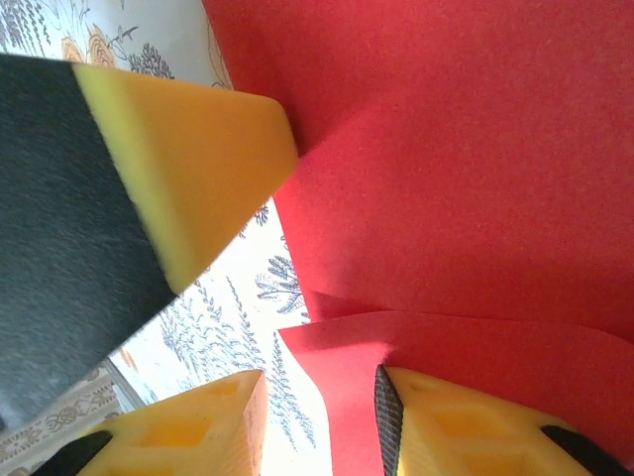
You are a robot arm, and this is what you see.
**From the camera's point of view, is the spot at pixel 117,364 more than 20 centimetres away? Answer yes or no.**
Yes

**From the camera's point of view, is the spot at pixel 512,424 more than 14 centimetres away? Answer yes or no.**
No

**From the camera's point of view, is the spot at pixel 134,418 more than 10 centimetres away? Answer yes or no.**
No

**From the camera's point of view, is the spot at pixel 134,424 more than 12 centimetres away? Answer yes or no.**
No

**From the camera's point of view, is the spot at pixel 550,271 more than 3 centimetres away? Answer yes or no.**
Yes

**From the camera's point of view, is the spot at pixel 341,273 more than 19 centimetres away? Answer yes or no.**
No

